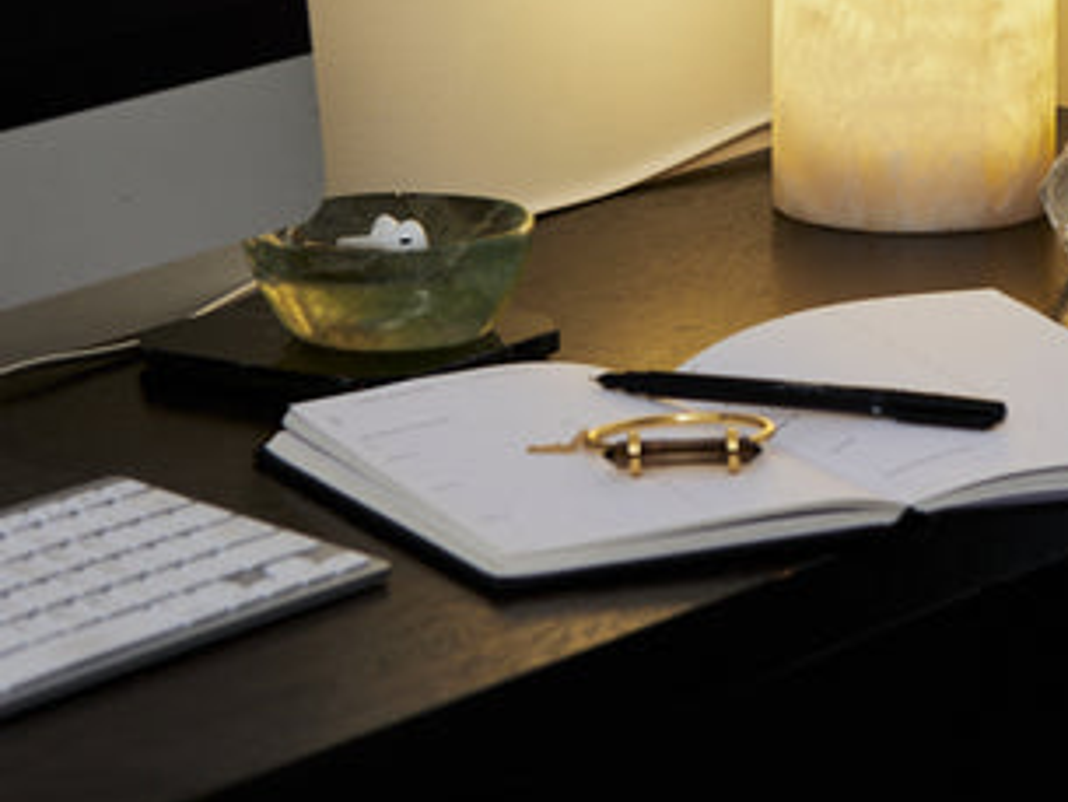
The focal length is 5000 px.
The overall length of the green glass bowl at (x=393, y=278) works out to 0.09 m.
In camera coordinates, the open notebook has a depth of 1.50 m.
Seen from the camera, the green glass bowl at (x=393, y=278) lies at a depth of 1.63 m.
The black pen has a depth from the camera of 1.56 m.
